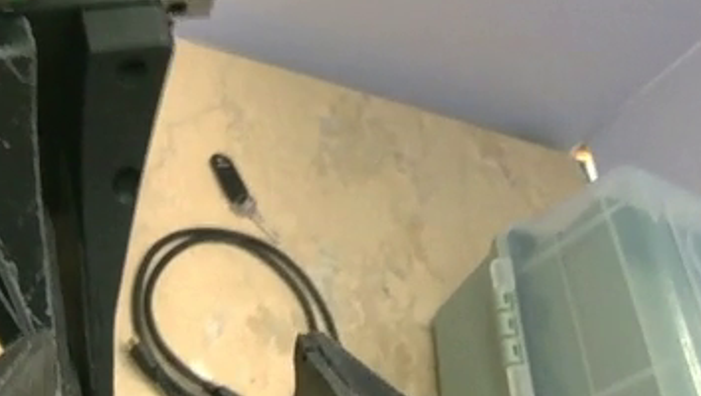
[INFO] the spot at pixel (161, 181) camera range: 652 mm
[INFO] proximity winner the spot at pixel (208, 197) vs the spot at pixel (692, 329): The spot at pixel (692, 329)
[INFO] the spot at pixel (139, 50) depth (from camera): 191 mm
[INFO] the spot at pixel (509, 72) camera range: 913 mm
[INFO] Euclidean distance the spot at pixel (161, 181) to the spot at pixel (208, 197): 40 mm
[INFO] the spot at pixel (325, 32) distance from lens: 821 mm
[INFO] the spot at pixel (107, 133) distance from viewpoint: 201 mm
